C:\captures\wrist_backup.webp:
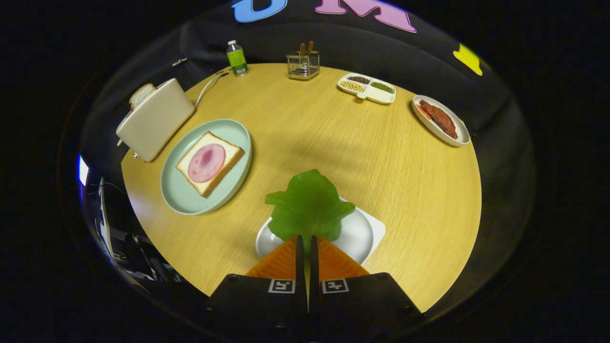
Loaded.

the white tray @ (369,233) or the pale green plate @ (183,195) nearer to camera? The white tray is closer to the camera.
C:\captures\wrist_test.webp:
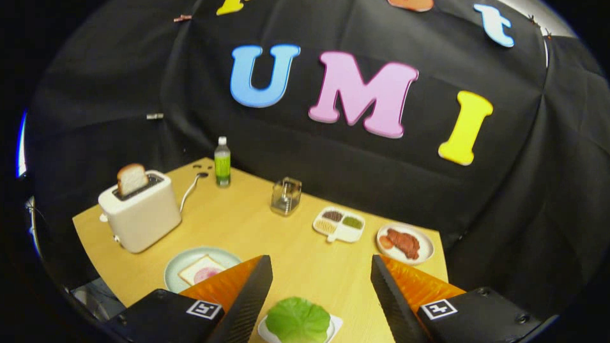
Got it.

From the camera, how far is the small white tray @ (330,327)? That's 29.2 centimeters.
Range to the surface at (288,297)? I'd say 37.4 centimeters.
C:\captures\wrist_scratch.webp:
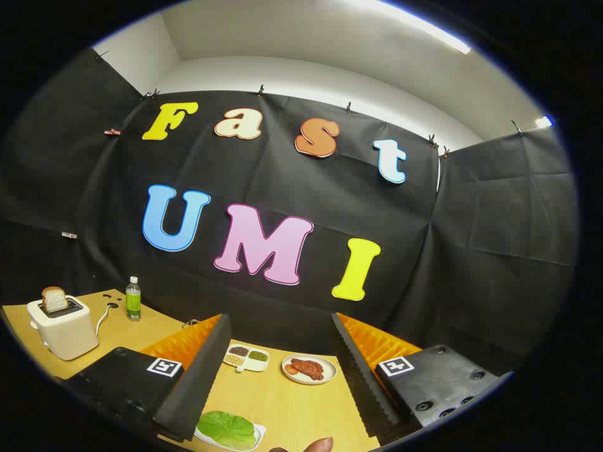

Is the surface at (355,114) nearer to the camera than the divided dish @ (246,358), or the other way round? It looks like the divided dish @ (246,358) is nearer.
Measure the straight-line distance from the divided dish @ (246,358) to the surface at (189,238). Best guess: 58.6 centimeters.
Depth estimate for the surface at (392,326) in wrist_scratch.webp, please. It's about 80.5 centimeters away.
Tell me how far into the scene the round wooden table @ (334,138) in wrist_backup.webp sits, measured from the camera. I'd say 27.6 centimeters.
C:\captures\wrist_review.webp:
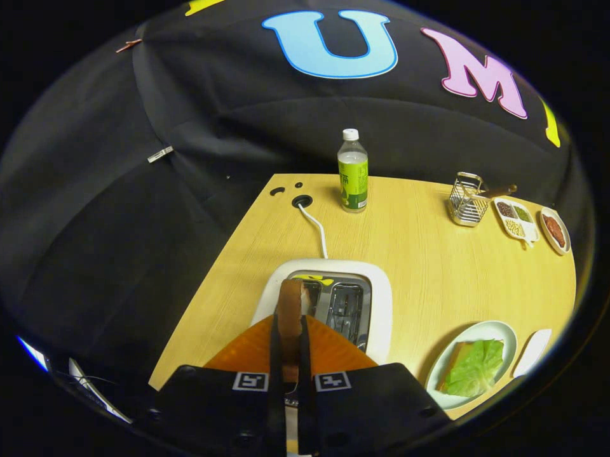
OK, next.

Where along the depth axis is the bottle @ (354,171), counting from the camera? Approximately 41.0 centimeters.
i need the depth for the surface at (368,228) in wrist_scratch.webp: 85.6 centimeters.
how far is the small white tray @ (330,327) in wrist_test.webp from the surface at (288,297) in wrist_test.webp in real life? Estimated: 12.2 centimeters.
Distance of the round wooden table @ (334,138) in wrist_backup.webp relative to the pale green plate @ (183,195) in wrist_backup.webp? ~30.5 centimeters
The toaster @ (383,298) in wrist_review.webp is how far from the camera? Roughly 15.9 centimeters.
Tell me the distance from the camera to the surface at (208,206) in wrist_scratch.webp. Around 79.3 centimeters.
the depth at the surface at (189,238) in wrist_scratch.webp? I'd say 76.9 centimeters.
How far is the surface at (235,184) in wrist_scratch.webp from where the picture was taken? Looks like 81.6 centimeters.
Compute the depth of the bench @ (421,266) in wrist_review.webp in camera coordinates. Depth: 35.0 centimeters.
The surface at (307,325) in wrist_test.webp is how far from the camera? 28.5 centimeters from the camera.
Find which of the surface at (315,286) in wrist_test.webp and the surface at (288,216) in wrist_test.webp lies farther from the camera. The surface at (288,216) in wrist_test.webp, I'd say.
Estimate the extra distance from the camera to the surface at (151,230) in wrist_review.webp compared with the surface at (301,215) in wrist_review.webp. 11.0 centimeters, approximately.
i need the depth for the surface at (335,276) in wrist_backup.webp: 8.0 centimeters.
